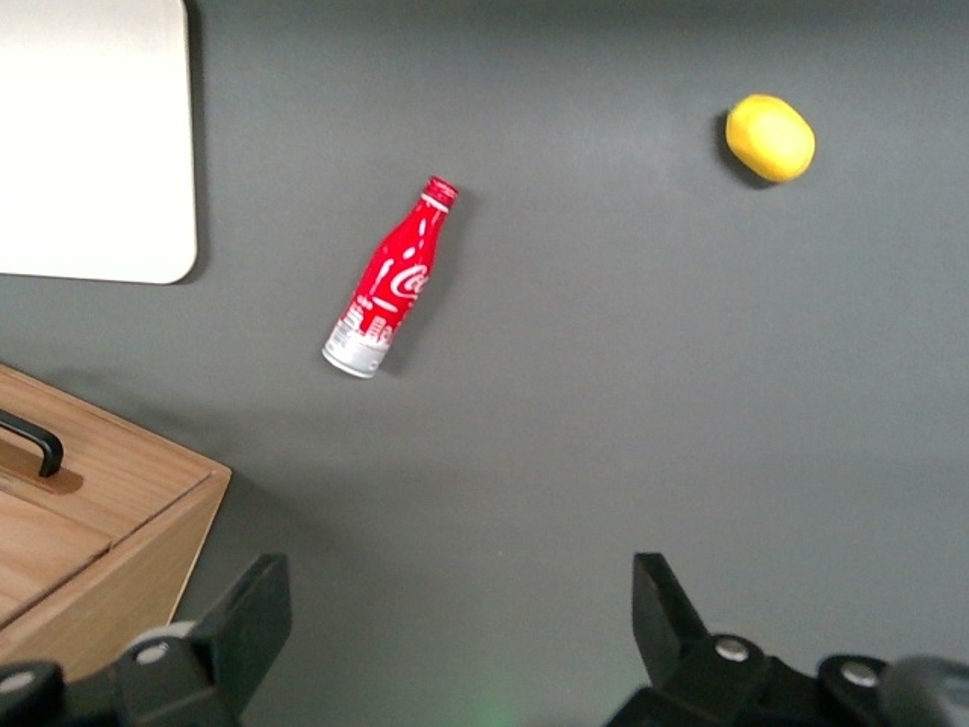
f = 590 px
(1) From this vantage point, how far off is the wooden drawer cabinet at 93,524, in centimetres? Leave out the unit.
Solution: 42.9
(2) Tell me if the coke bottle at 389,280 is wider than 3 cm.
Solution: yes
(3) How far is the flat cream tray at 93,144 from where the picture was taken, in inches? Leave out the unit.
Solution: 20.8
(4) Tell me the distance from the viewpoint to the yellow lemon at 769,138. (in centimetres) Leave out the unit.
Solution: 48.1
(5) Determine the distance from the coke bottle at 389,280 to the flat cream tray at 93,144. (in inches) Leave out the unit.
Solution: 12.0
